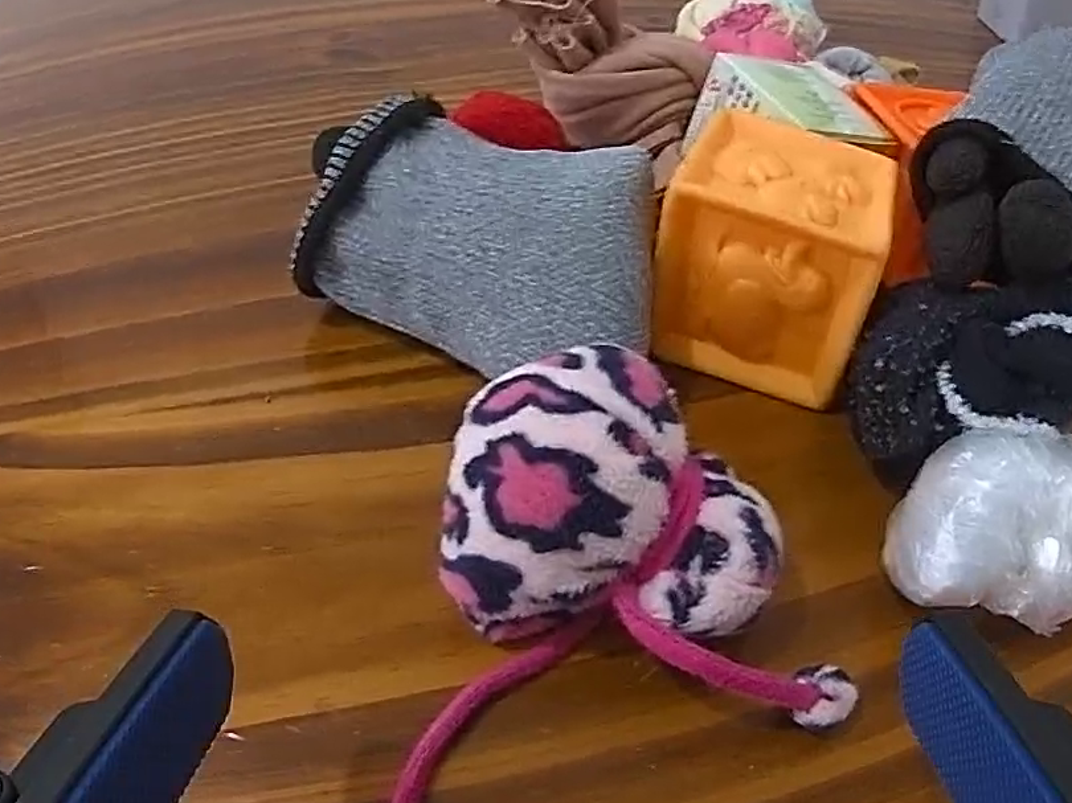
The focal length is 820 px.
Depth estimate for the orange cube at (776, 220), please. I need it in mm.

179 millimetres.

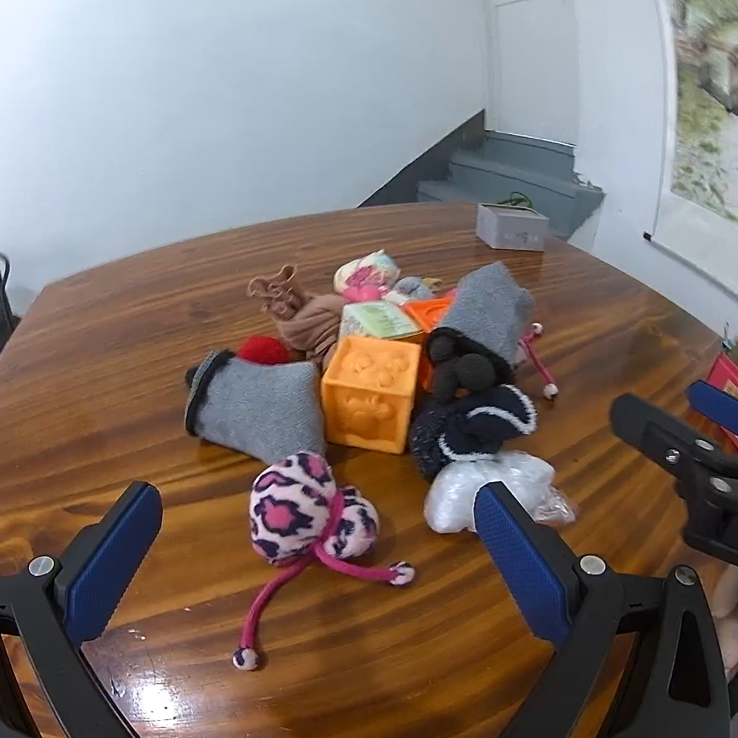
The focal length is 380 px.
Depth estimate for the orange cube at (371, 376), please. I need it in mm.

228 millimetres.

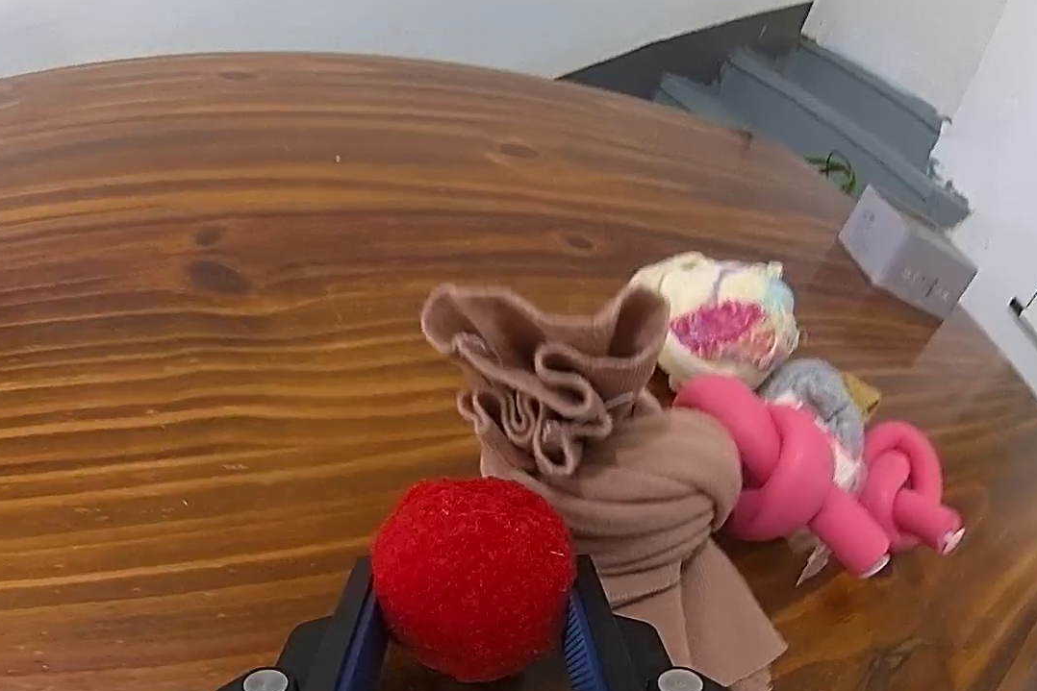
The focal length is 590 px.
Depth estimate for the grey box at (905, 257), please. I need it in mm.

357 millimetres.

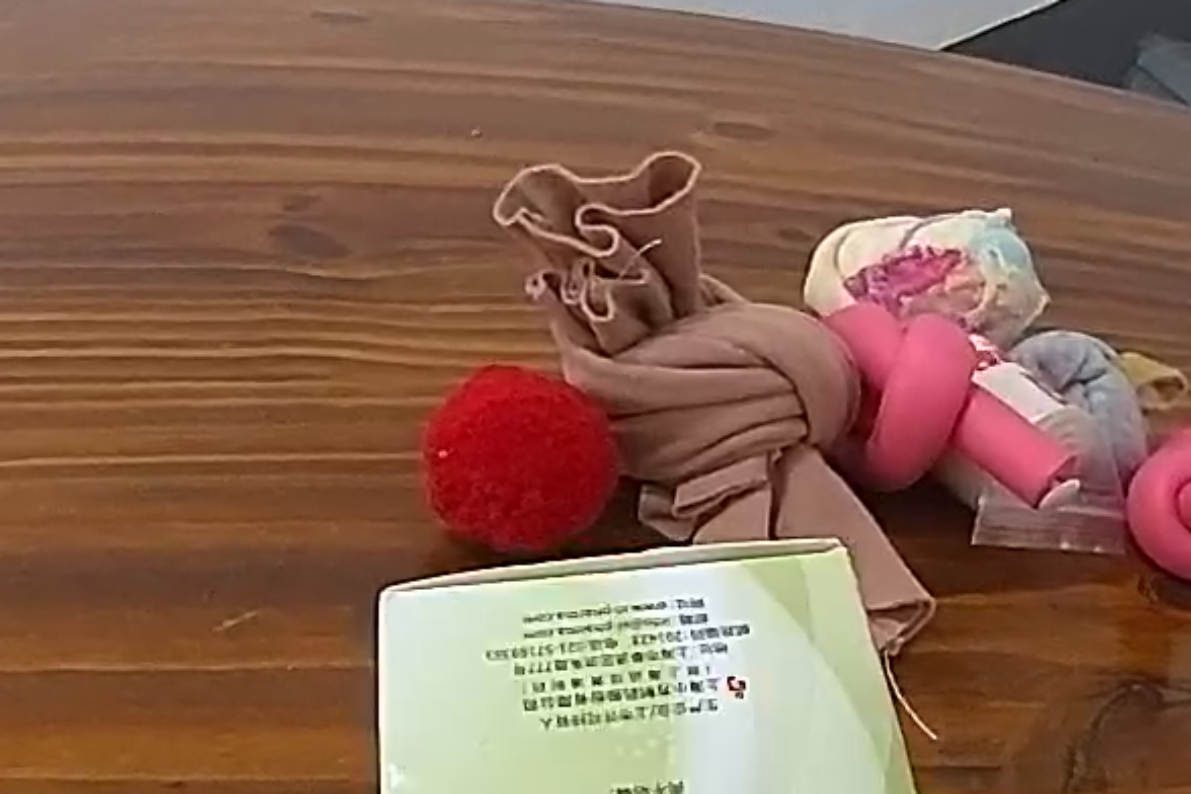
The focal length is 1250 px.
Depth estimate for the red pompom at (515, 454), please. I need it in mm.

251 millimetres.

